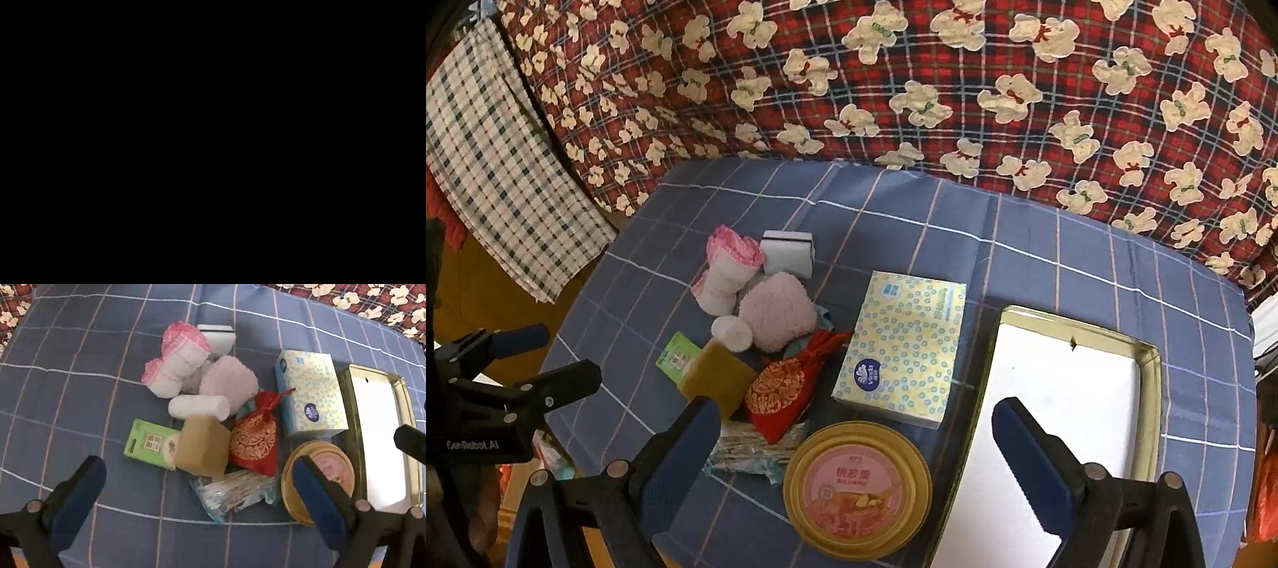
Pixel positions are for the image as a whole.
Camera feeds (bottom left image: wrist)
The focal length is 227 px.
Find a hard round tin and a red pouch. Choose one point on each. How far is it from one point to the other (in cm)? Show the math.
Hard round tin: at (336, 469), depth ≈ 25.1 cm
Red pouch: at (254, 442), depth ≈ 26.5 cm
Offset in the image plane ≈ 12.4 cm
Depth offset = 26.5 − 25.1 = 1.4 cm
Straight-line distance = √(offset in the image plane² + depth offset²) = √(12.4² + 1.4²) = 12.5 cm
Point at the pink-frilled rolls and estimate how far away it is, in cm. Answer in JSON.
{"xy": [176, 363], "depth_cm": 28.2}
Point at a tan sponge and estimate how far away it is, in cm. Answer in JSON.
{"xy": [202, 446], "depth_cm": 24.8}
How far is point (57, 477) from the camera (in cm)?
25.9
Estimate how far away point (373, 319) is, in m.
0.488
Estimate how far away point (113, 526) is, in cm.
24.4
